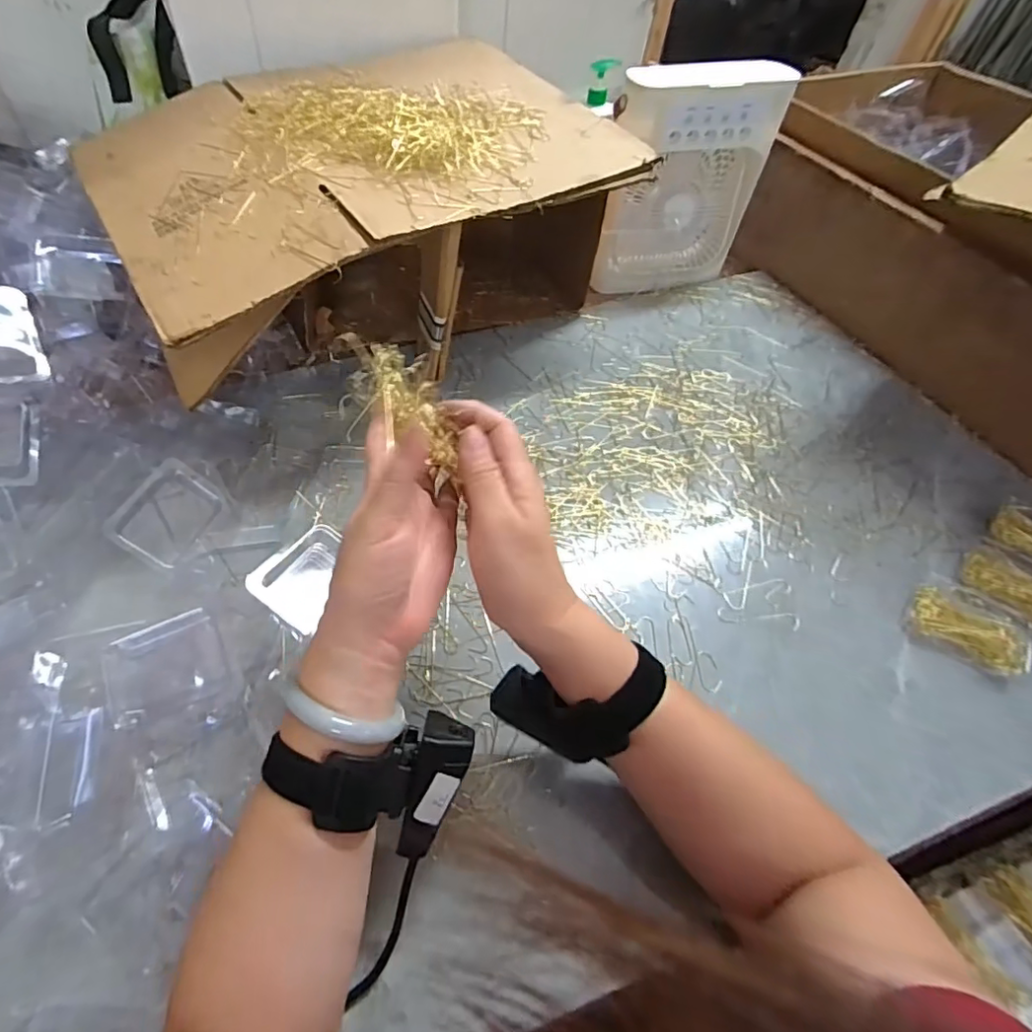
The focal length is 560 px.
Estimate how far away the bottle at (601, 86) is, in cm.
88.6
